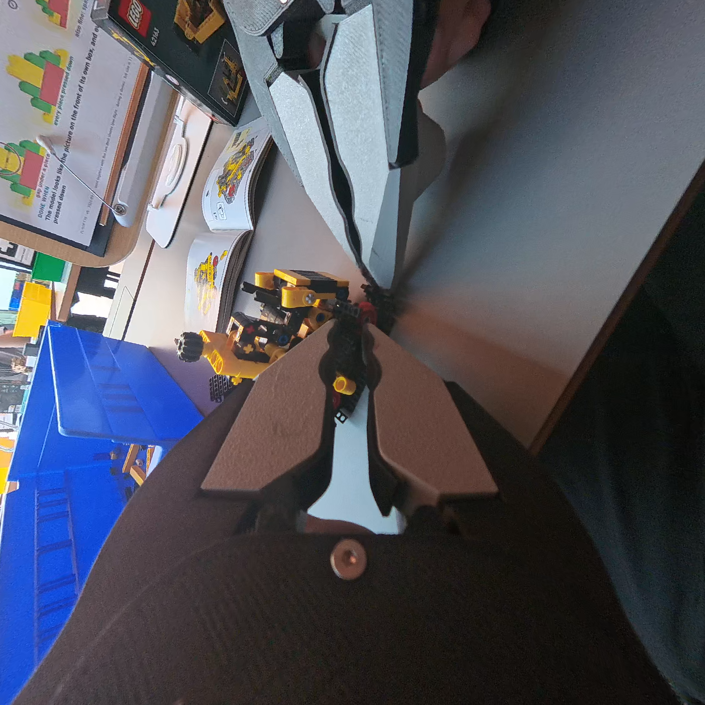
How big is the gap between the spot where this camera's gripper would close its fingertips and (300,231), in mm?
114

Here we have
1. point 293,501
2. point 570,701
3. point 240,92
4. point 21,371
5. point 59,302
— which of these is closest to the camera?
point 570,701

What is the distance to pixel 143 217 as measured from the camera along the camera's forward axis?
0.350 metres

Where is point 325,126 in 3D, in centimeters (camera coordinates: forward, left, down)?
(11.9, 1.1, -9.1)

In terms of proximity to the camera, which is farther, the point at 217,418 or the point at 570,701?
the point at 217,418

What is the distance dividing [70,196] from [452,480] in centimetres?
46.1

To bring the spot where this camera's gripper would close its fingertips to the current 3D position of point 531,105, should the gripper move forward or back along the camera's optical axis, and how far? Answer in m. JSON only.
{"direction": "back", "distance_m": 0.023}

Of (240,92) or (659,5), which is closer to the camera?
(659,5)

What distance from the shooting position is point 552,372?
0.110 m

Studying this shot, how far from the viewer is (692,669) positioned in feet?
0.566

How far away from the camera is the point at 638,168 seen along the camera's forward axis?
0.336 ft

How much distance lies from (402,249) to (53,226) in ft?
1.336

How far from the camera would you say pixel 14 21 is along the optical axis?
28.0 centimetres

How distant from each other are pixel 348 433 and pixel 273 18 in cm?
17.6

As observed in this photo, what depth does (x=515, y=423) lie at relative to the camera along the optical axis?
11.5cm

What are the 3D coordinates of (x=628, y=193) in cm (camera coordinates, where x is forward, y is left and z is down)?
(10.3, -9.6, -5.6)

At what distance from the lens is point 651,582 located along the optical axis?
184 millimetres

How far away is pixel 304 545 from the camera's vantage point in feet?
0.169

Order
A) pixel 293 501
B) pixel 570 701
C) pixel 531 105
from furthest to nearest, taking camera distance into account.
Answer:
pixel 531 105 → pixel 293 501 → pixel 570 701

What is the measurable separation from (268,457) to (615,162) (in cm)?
15.3

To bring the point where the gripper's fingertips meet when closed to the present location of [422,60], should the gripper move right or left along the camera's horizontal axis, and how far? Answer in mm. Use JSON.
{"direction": "right", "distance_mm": 21}

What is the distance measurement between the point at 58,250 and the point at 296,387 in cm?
41.1

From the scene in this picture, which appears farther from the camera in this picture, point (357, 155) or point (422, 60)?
point (357, 155)

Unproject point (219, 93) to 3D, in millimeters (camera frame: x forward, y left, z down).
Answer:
(312, 140, -272)

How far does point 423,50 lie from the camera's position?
86mm

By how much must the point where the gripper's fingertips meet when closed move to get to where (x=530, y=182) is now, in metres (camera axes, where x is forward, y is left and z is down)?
(-0.028, -0.075, -0.057)

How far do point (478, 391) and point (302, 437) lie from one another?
8.3cm
